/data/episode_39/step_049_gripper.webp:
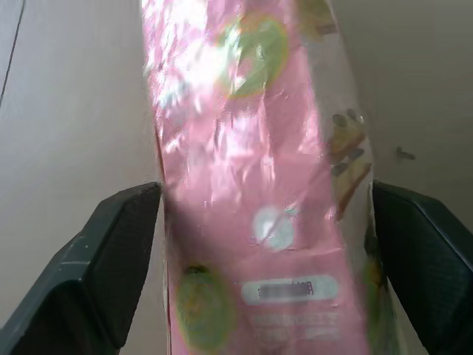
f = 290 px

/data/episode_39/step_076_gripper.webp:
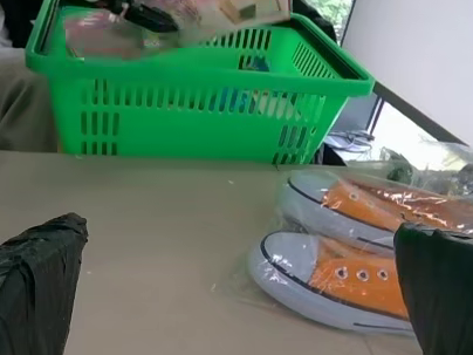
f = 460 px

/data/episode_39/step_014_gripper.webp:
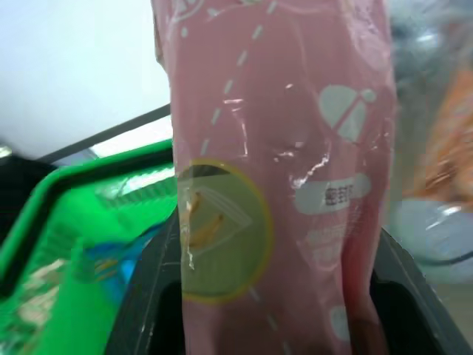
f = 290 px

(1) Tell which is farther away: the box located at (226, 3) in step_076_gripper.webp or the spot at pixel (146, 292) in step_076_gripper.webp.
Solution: the box located at (226, 3) in step_076_gripper.webp
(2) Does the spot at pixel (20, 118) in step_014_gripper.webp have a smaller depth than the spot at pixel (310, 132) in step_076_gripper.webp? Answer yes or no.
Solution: no
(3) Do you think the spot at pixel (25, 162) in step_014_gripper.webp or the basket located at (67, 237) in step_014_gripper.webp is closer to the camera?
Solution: the basket located at (67, 237) in step_014_gripper.webp
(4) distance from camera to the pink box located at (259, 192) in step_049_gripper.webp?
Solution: roughly 7.3 cm
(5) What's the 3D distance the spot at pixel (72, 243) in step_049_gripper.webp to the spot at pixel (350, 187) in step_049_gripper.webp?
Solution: roughly 6.5 cm
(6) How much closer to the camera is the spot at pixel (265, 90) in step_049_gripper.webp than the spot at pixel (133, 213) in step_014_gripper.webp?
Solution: 30.4 cm
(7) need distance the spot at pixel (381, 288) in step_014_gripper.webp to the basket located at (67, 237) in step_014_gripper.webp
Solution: roughly 39.5 cm
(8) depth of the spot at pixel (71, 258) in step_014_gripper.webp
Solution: roughly 36.3 cm
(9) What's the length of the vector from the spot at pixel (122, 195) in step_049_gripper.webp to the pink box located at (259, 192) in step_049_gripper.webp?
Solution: roughly 3.8 cm
